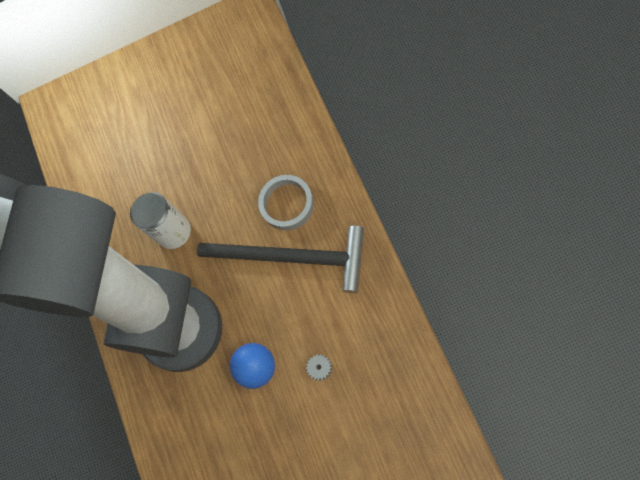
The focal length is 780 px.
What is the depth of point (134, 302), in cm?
101.4
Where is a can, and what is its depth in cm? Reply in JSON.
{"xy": [160, 220], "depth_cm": 126.5}
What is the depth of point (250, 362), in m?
1.224
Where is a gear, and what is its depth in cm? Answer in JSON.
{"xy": [322, 371], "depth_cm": 125.8}
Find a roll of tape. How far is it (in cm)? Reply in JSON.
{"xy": [275, 185], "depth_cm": 136.7}
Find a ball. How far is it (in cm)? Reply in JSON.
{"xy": [252, 366], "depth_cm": 122.2}
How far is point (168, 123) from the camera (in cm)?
145.3
